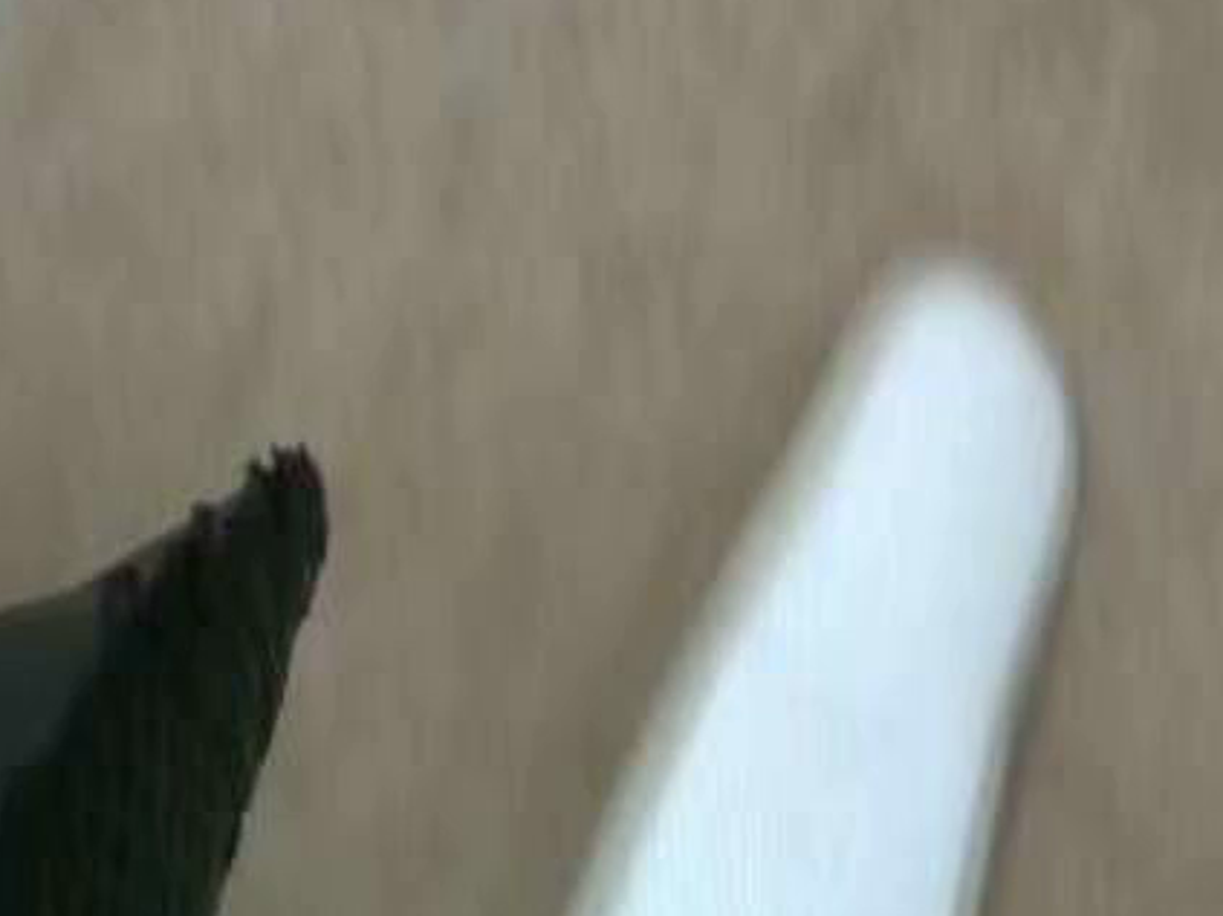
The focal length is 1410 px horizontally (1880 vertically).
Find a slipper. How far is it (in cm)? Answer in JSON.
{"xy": [819, 888], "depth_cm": 34.5}
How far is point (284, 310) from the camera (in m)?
0.48
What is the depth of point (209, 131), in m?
0.52
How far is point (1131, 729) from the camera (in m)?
0.39
